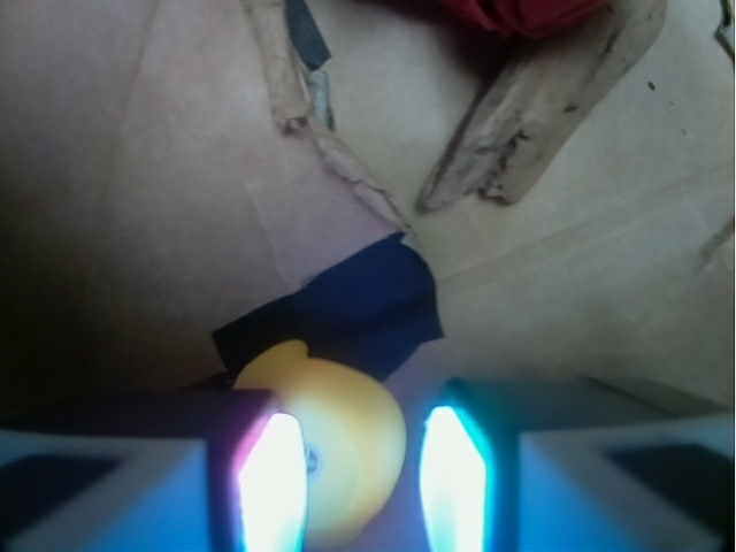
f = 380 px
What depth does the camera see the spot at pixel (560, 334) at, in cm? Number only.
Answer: 8.3
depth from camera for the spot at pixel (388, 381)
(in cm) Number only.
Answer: 8.7
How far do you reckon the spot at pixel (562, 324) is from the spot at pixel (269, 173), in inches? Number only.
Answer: 2.8
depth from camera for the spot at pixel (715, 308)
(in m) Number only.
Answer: 0.082
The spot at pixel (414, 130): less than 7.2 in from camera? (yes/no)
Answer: yes
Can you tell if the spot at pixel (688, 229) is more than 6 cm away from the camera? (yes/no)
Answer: yes
